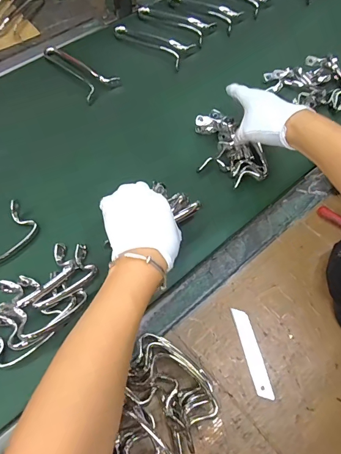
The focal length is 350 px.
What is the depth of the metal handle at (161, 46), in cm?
66.9
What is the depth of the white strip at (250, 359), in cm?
41.0
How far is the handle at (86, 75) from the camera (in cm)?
62.8
